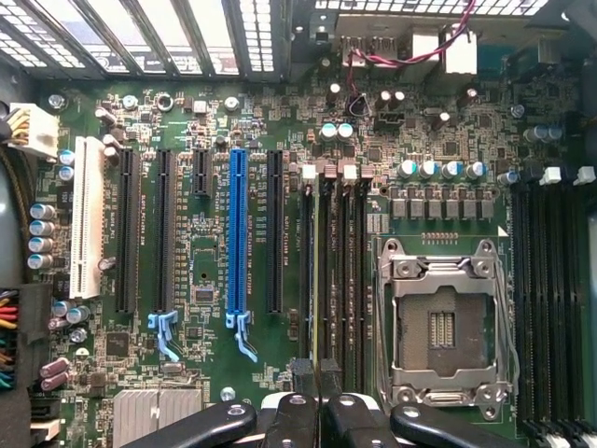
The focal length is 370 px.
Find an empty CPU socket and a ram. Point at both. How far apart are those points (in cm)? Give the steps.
Empty CPU socket: pixel (443, 327), depth ≈ 20.9 cm
Ram: pixel (316, 271), depth ≈ 20.4 cm
Difference across the image ≈ 8.0 cm
Depth difference = 20.9 - 20.4 = 0.5 cm
Distance = sqrt(difference across the image^2 + depth difference^2) = sqrt(8.0^2 + 0.5^2) = 8.0 cm
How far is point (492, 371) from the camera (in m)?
0.206
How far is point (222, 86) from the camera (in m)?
0.215
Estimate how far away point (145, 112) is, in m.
0.211
